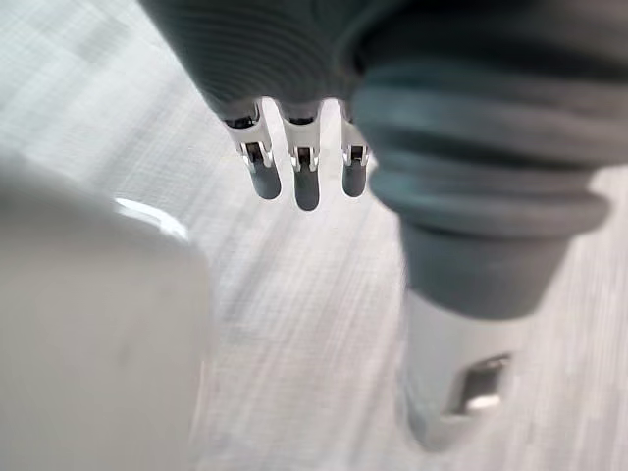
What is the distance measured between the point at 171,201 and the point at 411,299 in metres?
0.51

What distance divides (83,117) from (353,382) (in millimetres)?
677

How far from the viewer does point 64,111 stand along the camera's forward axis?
1.436 feet

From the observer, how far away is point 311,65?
0.182ft

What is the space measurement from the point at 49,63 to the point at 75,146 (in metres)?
0.13

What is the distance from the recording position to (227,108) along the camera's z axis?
7.8cm

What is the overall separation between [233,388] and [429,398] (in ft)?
1.57

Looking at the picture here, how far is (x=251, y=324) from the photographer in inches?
21.20

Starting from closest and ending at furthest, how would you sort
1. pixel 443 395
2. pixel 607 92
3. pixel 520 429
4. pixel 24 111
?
1. pixel 607 92
2. pixel 443 395
3. pixel 24 111
4. pixel 520 429

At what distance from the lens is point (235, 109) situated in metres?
0.08

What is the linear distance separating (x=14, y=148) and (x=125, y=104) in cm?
16.1

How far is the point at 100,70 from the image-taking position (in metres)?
0.46

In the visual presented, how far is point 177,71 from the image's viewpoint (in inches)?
20.35

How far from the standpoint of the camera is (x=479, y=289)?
0.06 meters

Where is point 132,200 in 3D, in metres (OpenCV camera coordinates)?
(-0.301, -0.069, 0.469)

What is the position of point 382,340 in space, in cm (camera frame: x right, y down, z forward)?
(13.8, 22.2, 68.2)

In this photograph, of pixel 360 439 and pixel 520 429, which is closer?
pixel 360 439

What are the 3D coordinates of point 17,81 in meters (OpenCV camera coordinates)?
(-0.437, -0.232, 0.413)

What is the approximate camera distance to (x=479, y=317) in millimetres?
68

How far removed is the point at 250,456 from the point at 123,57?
0.70 metres

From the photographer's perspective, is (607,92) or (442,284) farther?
(442,284)

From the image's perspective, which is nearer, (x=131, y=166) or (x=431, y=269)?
(x=431, y=269)

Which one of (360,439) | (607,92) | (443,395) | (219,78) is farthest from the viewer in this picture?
(360,439)
